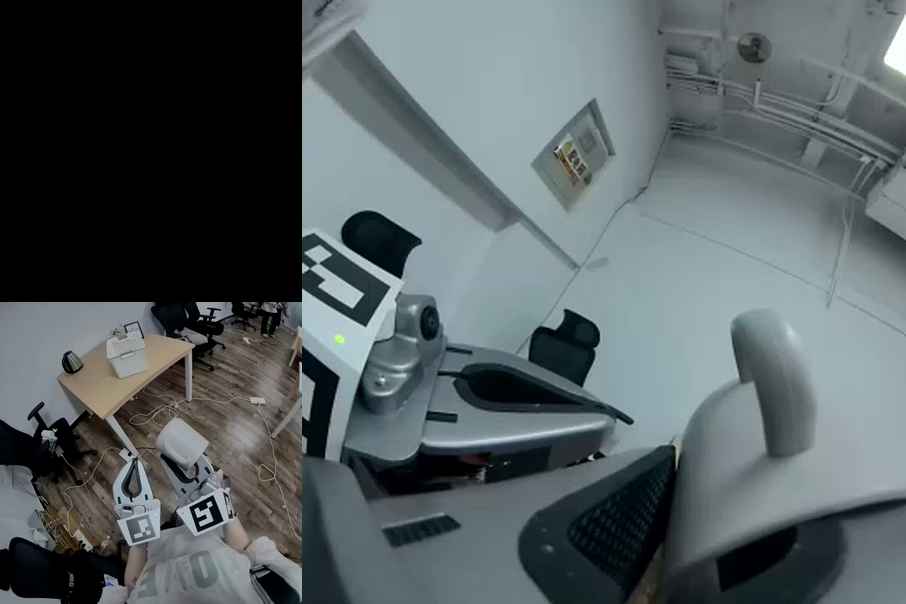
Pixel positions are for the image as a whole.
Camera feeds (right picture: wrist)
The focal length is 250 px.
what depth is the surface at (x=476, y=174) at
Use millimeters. 1203
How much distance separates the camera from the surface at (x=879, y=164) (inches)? 40.5
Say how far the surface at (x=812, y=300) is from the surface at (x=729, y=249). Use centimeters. 75.1
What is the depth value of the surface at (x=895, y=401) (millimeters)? 938
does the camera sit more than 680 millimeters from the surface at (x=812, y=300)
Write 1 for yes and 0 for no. 1
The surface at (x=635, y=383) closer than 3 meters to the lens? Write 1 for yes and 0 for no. 1
